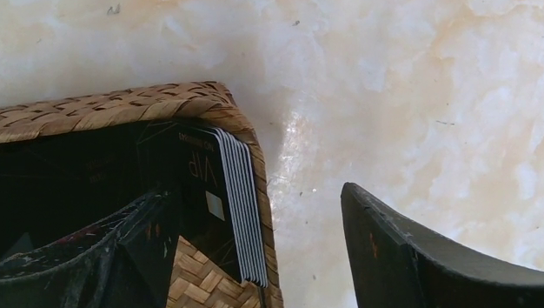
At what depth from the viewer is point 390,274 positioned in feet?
0.30

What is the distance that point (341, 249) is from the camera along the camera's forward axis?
226mm

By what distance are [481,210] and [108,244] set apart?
23.0 cm

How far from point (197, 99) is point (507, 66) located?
0.635 feet

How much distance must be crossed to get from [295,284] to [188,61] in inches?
5.57

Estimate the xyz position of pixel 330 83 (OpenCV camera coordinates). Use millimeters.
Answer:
(31, -38, 199)

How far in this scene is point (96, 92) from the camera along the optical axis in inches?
6.97

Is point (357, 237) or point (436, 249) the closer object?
point (436, 249)

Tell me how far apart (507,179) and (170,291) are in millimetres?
214

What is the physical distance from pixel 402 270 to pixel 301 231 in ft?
0.44

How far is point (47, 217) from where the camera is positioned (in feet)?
0.46

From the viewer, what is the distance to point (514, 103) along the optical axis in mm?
224

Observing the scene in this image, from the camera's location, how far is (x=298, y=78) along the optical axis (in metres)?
0.20

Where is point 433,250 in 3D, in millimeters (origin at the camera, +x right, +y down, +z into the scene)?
(36, 21, 84)

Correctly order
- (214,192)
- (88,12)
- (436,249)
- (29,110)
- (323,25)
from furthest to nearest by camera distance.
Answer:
1. (323,25)
2. (88,12)
3. (29,110)
4. (214,192)
5. (436,249)

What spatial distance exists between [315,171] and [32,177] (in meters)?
0.13

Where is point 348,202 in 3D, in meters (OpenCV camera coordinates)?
(0.028, 0.017, 0.136)

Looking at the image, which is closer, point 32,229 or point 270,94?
point 32,229

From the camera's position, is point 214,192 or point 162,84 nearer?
point 214,192

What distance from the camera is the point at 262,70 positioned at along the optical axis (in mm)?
190

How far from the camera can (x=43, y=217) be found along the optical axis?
13.8 cm

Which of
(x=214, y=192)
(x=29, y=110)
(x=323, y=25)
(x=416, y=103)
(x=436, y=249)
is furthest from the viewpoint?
(x=416, y=103)

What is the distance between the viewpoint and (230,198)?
0.12 m
